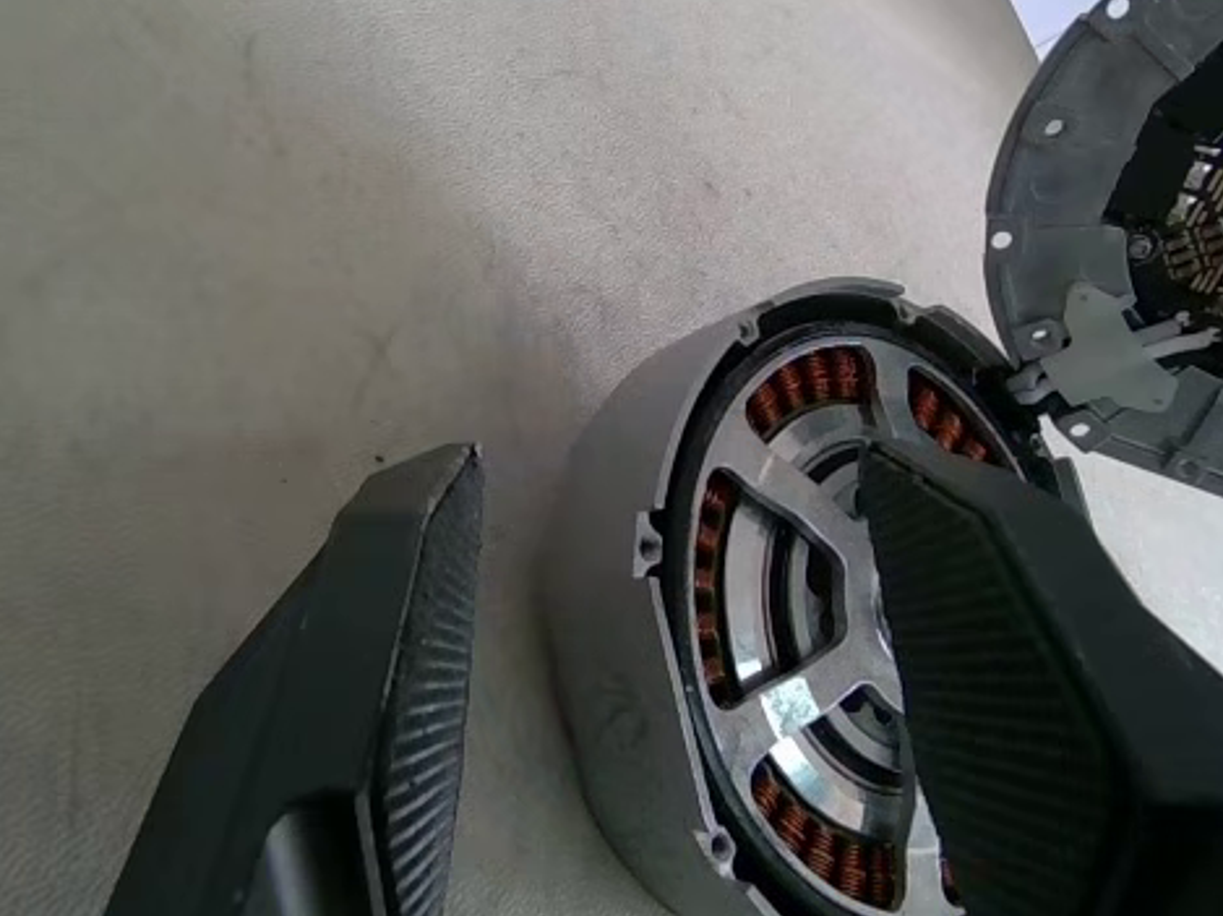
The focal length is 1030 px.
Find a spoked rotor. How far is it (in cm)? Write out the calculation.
Pixel: (804, 653)
Opposite edges: (801, 881), (864, 334)
Apparent size = sqrt((864 - 801)^2 + (881 - 334)^2) = 551 px
Real size ≈ 7.3 cm
Distance = focal length * real size / apparent size = 1030 * 7.3 / 551 = 13.6 cm
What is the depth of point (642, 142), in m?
0.21
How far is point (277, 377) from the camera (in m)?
0.12
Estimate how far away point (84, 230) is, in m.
0.11
